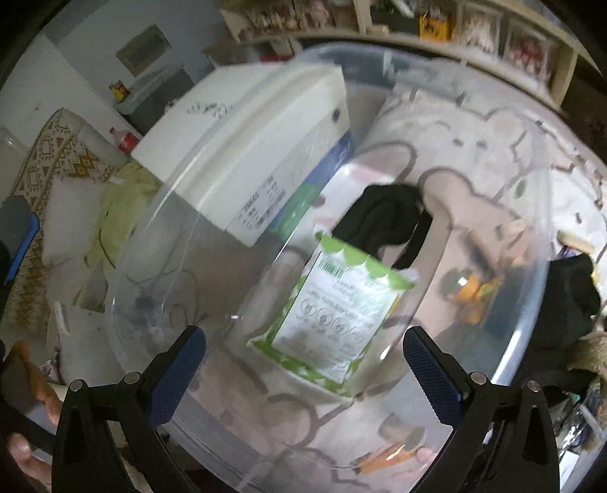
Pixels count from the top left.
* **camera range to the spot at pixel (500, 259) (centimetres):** 26
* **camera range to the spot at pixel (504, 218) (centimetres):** 28
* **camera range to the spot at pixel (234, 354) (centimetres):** 32
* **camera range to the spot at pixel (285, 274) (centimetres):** 34
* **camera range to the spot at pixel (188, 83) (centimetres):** 81
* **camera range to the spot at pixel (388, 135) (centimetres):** 36
